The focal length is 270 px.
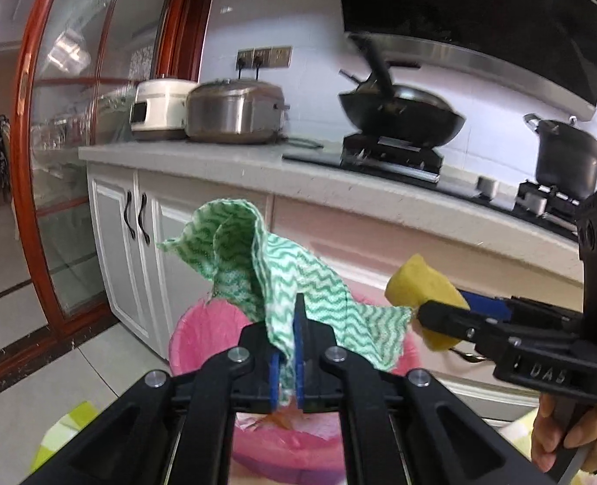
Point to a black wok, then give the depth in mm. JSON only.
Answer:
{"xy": [402, 118], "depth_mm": 441}

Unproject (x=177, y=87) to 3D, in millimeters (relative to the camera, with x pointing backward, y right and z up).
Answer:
(-734, -407, 529)

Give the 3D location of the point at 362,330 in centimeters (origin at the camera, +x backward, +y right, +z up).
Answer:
(-13.1, 3.3, -4.5)

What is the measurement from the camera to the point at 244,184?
38.7 cm

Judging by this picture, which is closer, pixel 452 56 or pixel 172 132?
pixel 452 56

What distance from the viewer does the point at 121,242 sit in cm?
66.9

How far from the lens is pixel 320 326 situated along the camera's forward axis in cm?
9.7

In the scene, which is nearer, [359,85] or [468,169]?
[359,85]

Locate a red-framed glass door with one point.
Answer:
[54, 133]

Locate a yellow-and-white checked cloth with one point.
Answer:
[67, 424]

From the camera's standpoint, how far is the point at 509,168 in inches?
25.73

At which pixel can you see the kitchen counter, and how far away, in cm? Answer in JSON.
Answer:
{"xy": [210, 160], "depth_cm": 40.0}

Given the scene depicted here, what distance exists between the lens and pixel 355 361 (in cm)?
7.6

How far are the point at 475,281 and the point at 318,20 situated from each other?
99.0 centimetres

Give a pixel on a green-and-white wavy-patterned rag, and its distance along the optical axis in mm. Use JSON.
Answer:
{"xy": [271, 272], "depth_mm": 93}

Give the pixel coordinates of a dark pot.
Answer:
[567,160]

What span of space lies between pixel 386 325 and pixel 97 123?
1211 millimetres

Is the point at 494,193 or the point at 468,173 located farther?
the point at 468,173

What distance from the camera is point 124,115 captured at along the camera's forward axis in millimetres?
897

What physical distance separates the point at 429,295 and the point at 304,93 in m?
0.919

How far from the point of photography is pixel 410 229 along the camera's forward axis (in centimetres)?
32.2

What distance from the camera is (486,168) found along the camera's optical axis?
0.691 metres

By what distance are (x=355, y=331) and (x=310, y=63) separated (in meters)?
0.980
